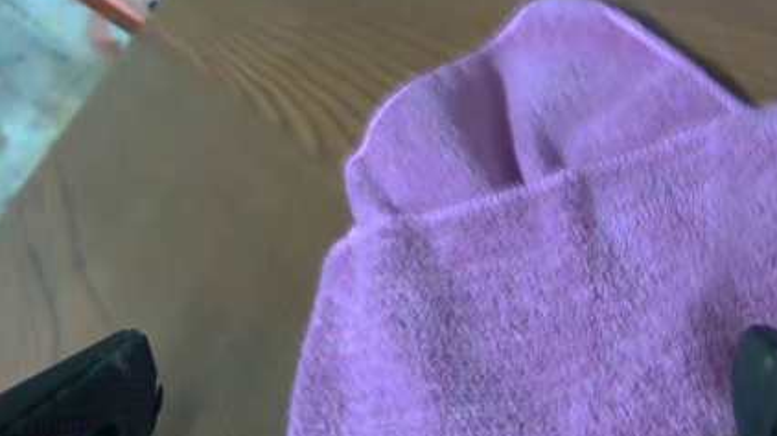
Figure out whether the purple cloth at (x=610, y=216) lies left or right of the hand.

Right

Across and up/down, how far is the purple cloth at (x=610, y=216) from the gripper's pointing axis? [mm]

Right: 63 mm; down: 37 mm

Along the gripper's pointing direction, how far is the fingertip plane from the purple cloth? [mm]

116 mm

